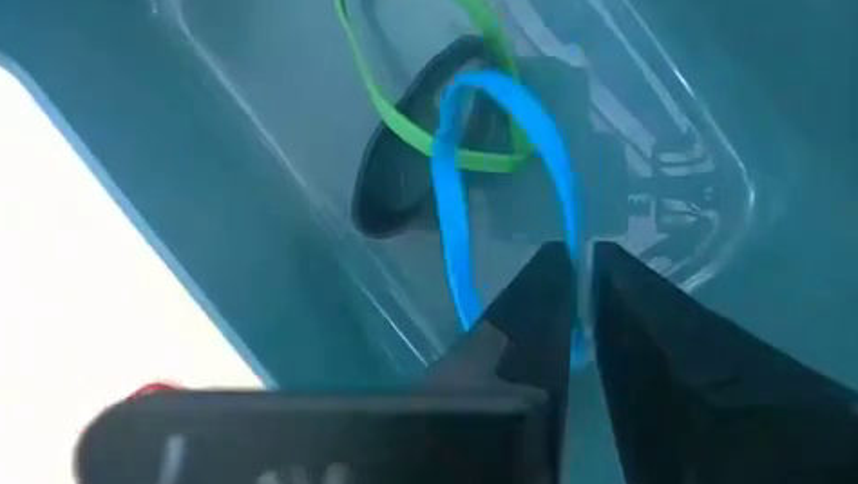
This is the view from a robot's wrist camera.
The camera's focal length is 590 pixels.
is the gripper right of the teal bin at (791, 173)
No.
Approach-axis distance from fingertips to the teal bin, please. Roughly is fine.
About 2 in.
